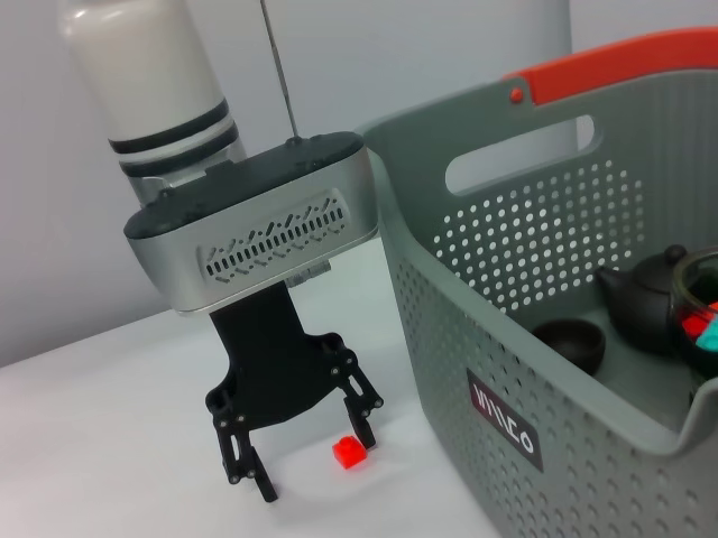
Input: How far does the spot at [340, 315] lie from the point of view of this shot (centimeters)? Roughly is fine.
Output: 59 cm
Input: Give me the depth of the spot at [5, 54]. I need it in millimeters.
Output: 566 mm
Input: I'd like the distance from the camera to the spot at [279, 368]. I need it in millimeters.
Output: 353 mm
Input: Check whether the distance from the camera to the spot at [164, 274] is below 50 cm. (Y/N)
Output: Y
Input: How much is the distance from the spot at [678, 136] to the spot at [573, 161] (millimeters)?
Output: 71 mm
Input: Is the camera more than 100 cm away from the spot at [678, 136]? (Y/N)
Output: N
